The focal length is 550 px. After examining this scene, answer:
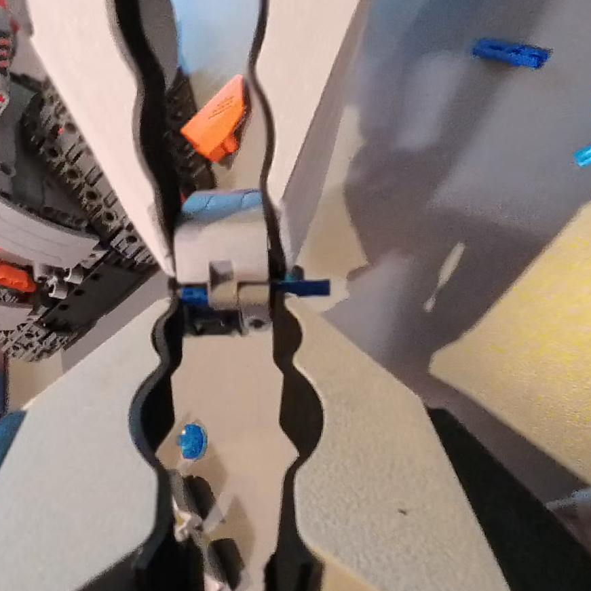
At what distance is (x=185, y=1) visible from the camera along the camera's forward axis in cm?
32.5

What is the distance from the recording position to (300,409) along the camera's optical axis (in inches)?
4.00

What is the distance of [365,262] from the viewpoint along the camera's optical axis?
8.21 inches

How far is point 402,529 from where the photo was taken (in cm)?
7.2

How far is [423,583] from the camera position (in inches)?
2.55

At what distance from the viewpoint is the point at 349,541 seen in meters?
0.07

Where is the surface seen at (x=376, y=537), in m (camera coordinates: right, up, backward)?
(0.010, -0.032, -0.070)

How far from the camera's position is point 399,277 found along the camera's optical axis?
0.650 feet

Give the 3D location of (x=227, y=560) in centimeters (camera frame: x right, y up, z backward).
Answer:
(-2.9, -11.1, -21.3)

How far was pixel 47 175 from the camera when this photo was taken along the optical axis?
244 millimetres

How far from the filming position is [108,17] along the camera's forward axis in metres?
0.12

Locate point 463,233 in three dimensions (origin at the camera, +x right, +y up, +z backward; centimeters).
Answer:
(5.2, 1.8, -18.8)
